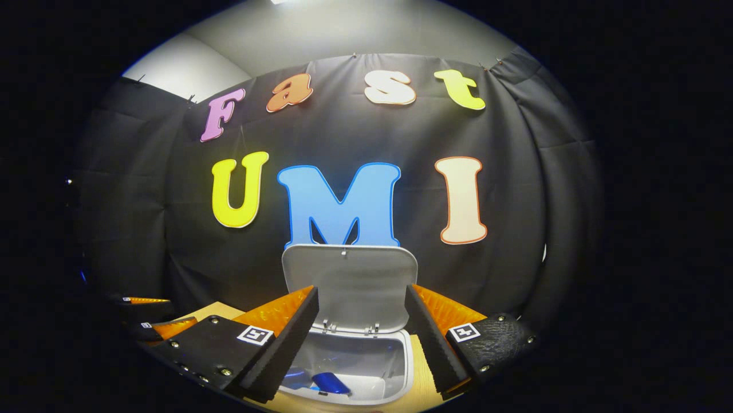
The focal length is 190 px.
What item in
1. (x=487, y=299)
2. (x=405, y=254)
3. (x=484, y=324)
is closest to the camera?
(x=484, y=324)

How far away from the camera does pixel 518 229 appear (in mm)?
442

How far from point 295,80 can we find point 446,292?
3.312 ft

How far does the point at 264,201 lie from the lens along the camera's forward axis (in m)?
0.487

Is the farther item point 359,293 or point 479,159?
point 479,159

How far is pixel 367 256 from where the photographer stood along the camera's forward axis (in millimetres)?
225

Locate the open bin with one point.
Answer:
(367, 366)

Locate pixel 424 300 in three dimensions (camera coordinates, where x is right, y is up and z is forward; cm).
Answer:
(4.5, -7.5, 11.6)

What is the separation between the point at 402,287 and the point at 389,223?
0.250m

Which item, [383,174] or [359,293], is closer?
[359,293]

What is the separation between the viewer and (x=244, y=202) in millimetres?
491

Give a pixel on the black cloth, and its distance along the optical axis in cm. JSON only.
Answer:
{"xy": [515, 229], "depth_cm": 44.5}

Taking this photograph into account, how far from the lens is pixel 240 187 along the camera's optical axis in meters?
0.495

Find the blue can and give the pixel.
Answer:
(330, 382)

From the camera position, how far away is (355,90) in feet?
1.623

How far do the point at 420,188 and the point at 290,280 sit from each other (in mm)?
395

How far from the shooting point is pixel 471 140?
0.472 meters

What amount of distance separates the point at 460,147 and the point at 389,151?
22.6 centimetres

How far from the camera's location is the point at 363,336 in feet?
0.733

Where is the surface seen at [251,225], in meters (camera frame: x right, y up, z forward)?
(-0.344, -0.048, 0.485)
